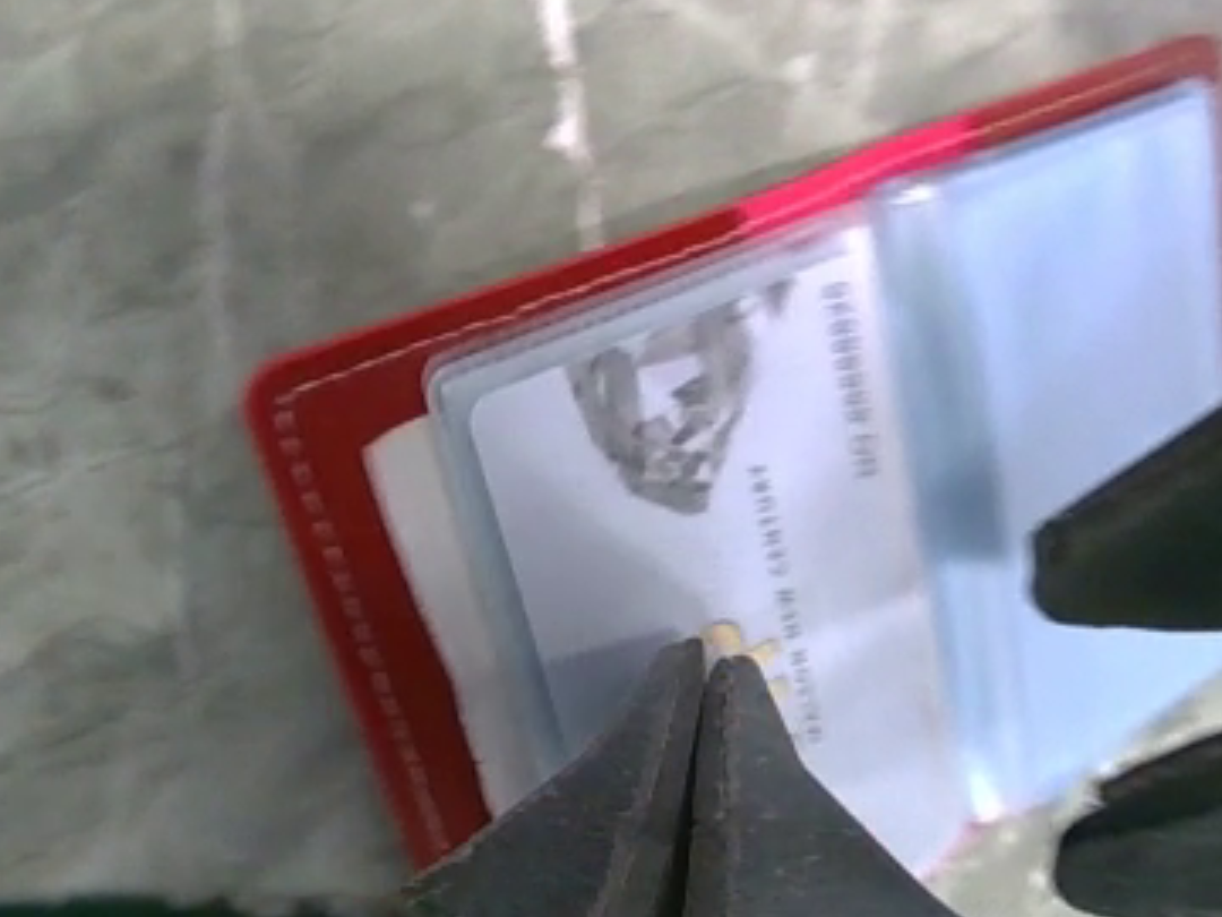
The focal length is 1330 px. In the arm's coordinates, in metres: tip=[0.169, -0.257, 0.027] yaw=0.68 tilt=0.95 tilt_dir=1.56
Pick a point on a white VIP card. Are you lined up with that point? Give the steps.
White VIP card: at (687, 466)
Going straight down, the gripper lands at: (629, 651)
Gap right in the picture ≈ 0.001 m
Gap up in the picture ≈ 0.024 m
Picture right, in the arm's axes = (cos(yaw), sin(yaw)) = (cos(0.68), sin(0.68)) = (0.778, 0.629)
Picture up, in the arm's axes = (-sin(yaw), cos(yaw)) = (-0.629, 0.778)
Move = gap right × picture right + gap up × picture up = 0.001 × (0.778, 0.629) + 0.024 × (-0.629, 0.778) = (-0.014, 0.019) m
Goal = tip + move = (0.169, -0.257) + (-0.014, 0.019) = (0.155, -0.238) m
Distance to move = √((-0.014)² + 0.019²) = 0.024 m
Lined up (within 0.02 m)? 0.024 ≥ 0.02, so no
